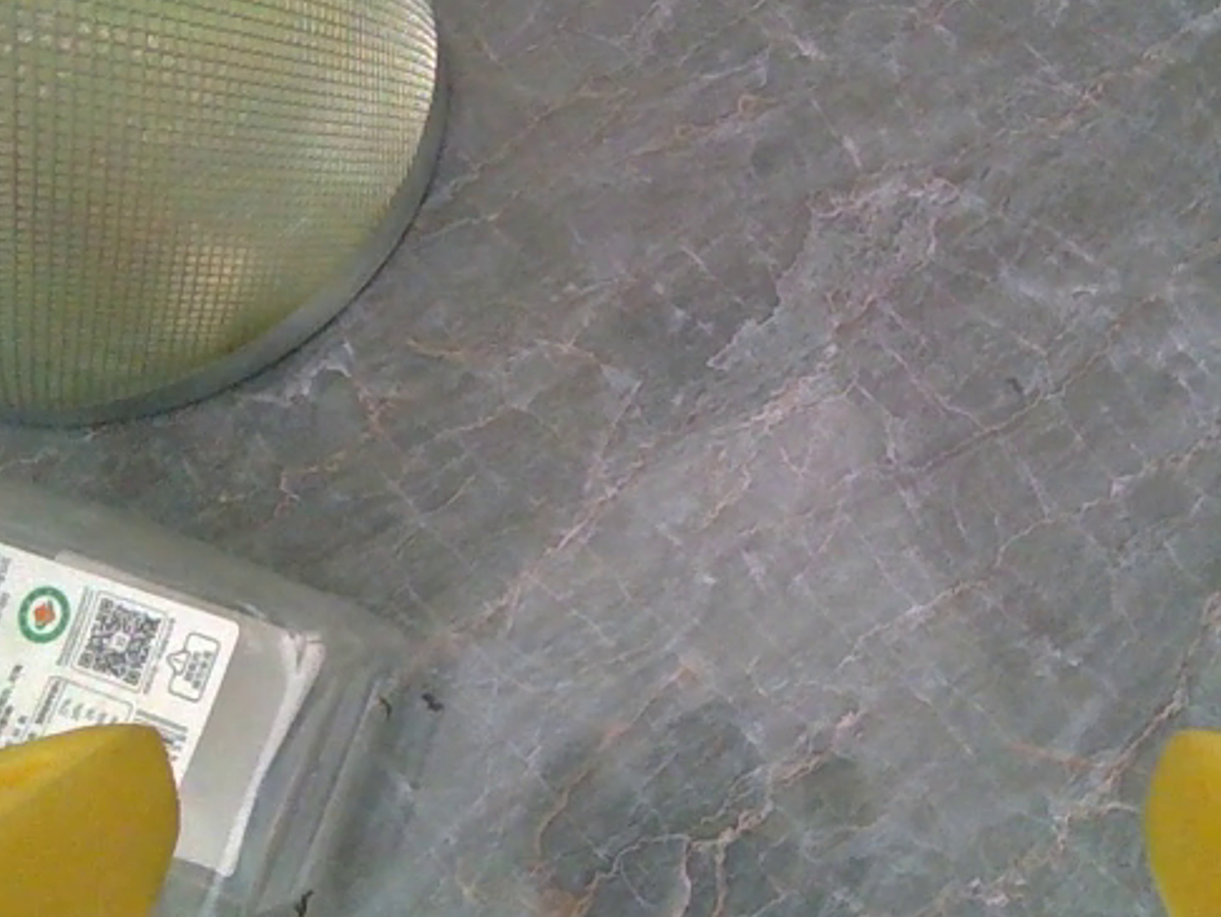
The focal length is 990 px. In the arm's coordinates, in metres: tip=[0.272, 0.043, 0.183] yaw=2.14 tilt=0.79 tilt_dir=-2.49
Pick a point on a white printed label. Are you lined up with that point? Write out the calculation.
White printed label: at (3, 646)
Spot straight below the gripper: (716, 755)
Gap right in the picture: about -0.160 m
Gap up in the picture: about 0.023 m
Picture right, in the arm's axes = (cos(yaw), sin(yaw)) = (cos(2.14), sin(2.14)) = (-0.539, 0.842)
Picture up, in the arm's axes = (-sin(yaw), cos(yaw)) = (-0.842, -0.539)
Move = gap right * picture right + gap up * picture up = -0.160 * (-0.539, 0.842) + 0.023 * (-0.842, -0.539) = (0.067, -0.147) m
New position = tip + move = (0.272, 0.043) + (0.067, -0.147) = (0.339, -0.104) m
Length of the move = sqrt(0.067^2 + (-0.147)^2) = 0.162 m
Lined up (within 0.02 m)? 0.162 >= 0.02, so no
